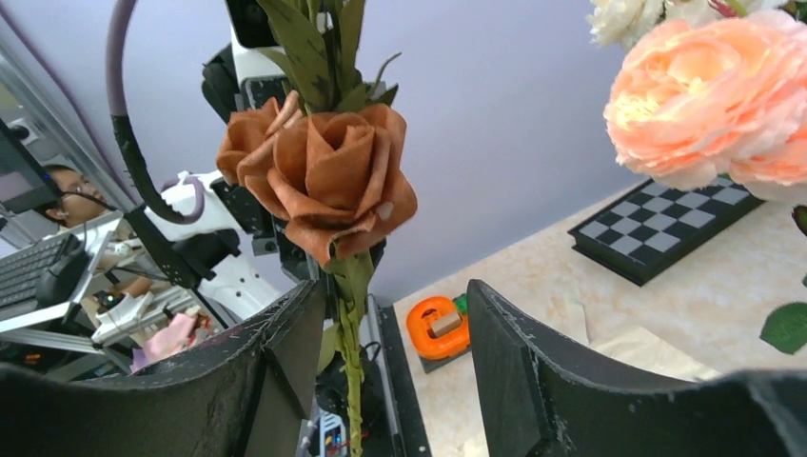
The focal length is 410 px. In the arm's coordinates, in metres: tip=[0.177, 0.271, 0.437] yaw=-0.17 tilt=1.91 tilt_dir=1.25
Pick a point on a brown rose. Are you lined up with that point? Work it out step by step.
Brown rose: at (318, 170)
Where the gripper would land, going straight down: (392, 288)
Gap right in the picture ≈ -0.002 m
Gap up in the picture ≈ -0.007 m (measured parallel to the ground, though from here the point appears above the landing spot)
Picture right, in the arm's axes = (cos(yaw), sin(yaw)) = (cos(-0.17), sin(-0.17)) = (0.986, -0.169)
Picture up, in the arm's axes = (-sin(yaw), cos(yaw)) = (0.169, 0.986)
Move = gap right × picture right + gap up × picture up = -0.002 × (0.986, -0.169) + (-0.007) × (0.169, 0.986) = (-0.003, -0.007) m
Target = tip + move = (0.177, 0.271) + (-0.003, -0.007) = (0.174, 0.264) m
Distance to move = √((-0.003)² + (-0.007)²) = 0.008 m
Lined up (within 0.02 m)? 0.008 < 0.02, so yes
